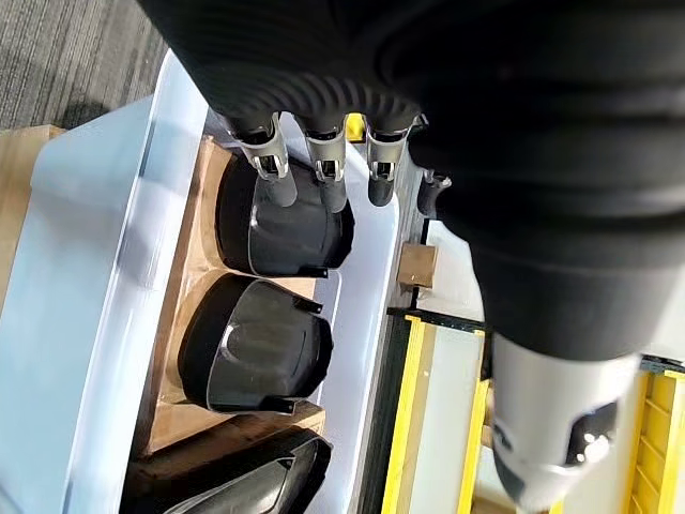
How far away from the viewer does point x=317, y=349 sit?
about 18.3in
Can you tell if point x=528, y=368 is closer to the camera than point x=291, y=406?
yep
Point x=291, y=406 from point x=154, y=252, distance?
about 11.1in
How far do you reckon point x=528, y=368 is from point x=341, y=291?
about 18.5in
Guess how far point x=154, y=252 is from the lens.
about 6.9in
